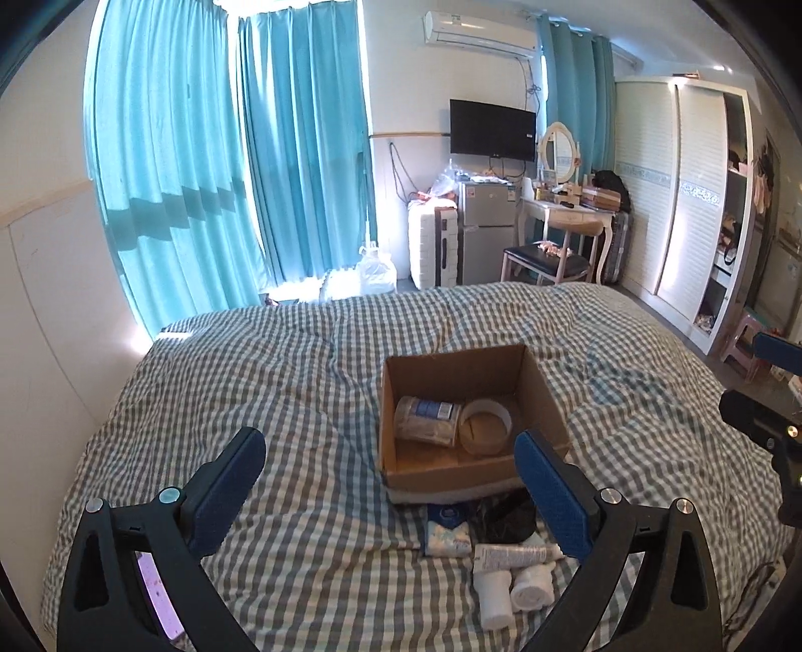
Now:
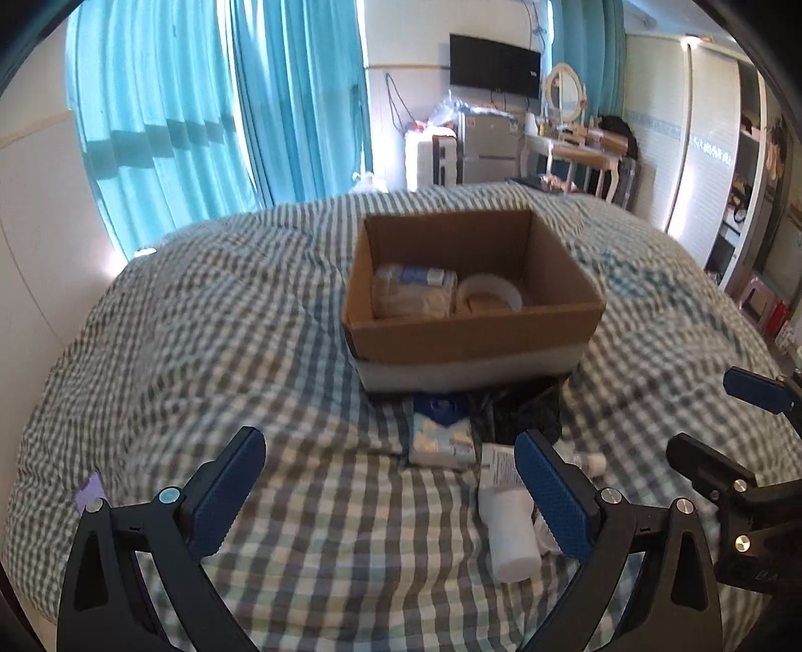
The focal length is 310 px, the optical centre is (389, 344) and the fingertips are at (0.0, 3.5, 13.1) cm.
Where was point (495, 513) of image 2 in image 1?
[484, 587]
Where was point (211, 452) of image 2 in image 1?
[290, 558]
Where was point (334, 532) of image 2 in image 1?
[380, 604]
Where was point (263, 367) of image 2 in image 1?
[314, 487]
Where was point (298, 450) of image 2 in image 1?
[352, 554]
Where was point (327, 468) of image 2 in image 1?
[370, 563]
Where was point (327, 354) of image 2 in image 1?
[359, 471]
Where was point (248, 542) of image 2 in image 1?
[327, 614]
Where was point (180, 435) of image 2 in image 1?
[261, 544]
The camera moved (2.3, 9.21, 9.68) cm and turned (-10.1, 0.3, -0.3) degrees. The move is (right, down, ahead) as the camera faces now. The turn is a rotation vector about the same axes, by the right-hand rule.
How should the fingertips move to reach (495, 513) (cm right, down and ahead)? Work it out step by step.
Same point in image 1: (484, 587)
Lens distortion: too large to triangulate
Estimated depth ≈ 18.2 cm
Right of the camera ≈ 7.4 cm
Down from the camera ≈ 11.7 cm
Offset = (right, down, depth) - fingertips = (7.4, 11.7, 18.2) - (0.0, 3.5, 13.1) = (7.4, 8.2, 5.1) cm
Would closing now pinch that exact spot? no
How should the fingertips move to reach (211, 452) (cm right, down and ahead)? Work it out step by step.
Same point in image 1: (290, 558)
Lens distortion: noticeable, but triangulation still works here
Corrected for the turn = (290, 558) rotated by (10.1, -0.3, 0.3) degrees = (297, 485)
Parallax in x = 297 - 211 = 86 px
Pixels from centre = 297 - 389 = -92 px
Depth = (focal length * move right - pixels from centre * move ahead) / parallax = (310 * 2.3 - (-92) * 9.68) / 86 = (713 - (-890.56)) / 86 = 1603.56 / 86 = 18.6 cm
Right of the camera ≈ -12.8 cm
Down from the camera ≈ 7.8 cm
Offset = (right, down, depth) - fingertips = (-12.8, 7.8, 18.6) - (0.0, 3.5, 13.1) = (-12.8, 4.3, 5.5) cm
Would closing now pinch that exact spot? no
